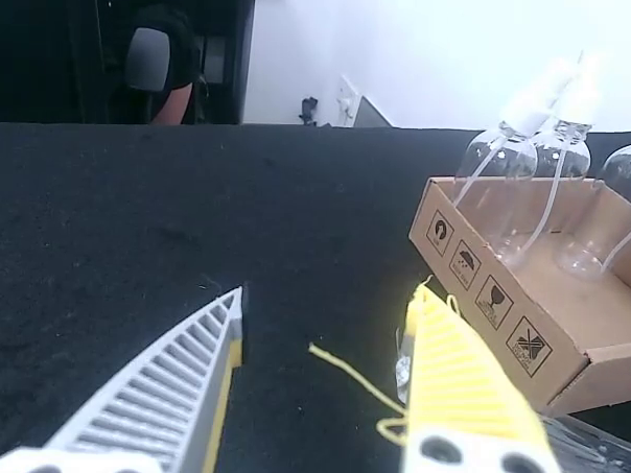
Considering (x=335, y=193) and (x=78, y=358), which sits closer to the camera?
(x=78, y=358)

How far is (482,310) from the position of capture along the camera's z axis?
286 mm

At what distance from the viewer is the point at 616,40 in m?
0.742

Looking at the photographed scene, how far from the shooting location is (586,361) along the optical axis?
0.219 m

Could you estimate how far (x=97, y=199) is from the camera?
1.146 feet

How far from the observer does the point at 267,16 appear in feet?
5.101

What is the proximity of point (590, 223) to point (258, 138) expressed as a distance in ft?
0.986

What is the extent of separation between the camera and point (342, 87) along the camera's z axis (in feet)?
5.066

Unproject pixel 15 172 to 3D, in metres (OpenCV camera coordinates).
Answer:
(-0.231, -0.049, 0.360)

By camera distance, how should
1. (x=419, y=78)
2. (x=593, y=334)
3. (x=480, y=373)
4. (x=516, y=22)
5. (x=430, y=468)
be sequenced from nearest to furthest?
(x=430, y=468) < (x=480, y=373) < (x=593, y=334) < (x=516, y=22) < (x=419, y=78)

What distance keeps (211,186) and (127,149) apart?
0.090 meters

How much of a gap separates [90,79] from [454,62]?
764mm

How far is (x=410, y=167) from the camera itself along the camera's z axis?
47.6 centimetres

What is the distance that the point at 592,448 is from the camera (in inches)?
9.60

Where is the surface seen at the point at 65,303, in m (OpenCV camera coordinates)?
(-0.143, 0.038, 0.268)

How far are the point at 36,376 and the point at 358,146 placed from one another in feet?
1.185

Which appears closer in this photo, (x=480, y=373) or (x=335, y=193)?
(x=480, y=373)

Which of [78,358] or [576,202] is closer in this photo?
[78,358]

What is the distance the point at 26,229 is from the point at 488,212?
31.5 cm

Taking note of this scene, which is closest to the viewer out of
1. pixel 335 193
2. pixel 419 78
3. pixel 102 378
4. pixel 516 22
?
pixel 102 378

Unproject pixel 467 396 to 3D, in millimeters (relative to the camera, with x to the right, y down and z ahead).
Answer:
(30, 32, 96)

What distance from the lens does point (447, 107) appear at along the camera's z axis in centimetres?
111.2

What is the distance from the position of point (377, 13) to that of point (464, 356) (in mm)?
1370
